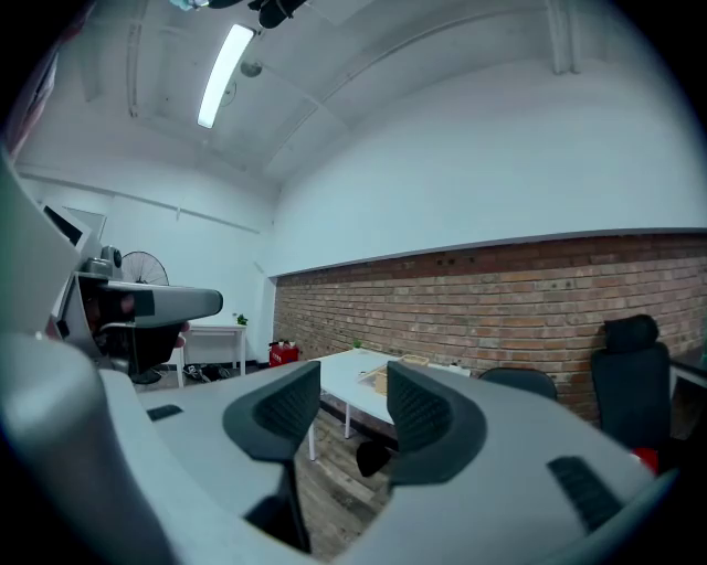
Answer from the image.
From the viewpoint of this photo, the table near (351,401) is 51 cm away.
How much farther the spot at pixel (249,245) is than the spot at pixel (339,386) from the camera: 160 cm.
Measured from the camera, the spot at pixel (229,157) sits behind the spot at pixel (455,264) by 96 cm.
From where the picture was taken, the spot at pixel (356,363) is about 90 cm away.
Of the spot at pixel (421,196) and the spot at pixel (203,323), the camera is farther from the spot at pixel (203,323).
The distance separating the table near (351,401) and the spot at pixel (356,363) is roughly 39 cm.
